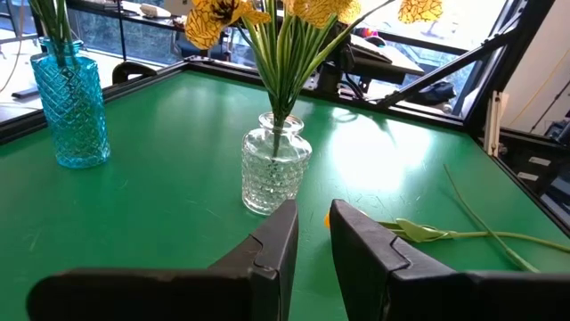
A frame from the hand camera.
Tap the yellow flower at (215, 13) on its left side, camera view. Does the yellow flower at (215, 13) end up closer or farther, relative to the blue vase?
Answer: farther
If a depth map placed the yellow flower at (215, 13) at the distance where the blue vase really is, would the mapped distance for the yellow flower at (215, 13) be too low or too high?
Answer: too high
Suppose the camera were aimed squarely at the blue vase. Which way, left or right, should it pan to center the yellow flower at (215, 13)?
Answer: right
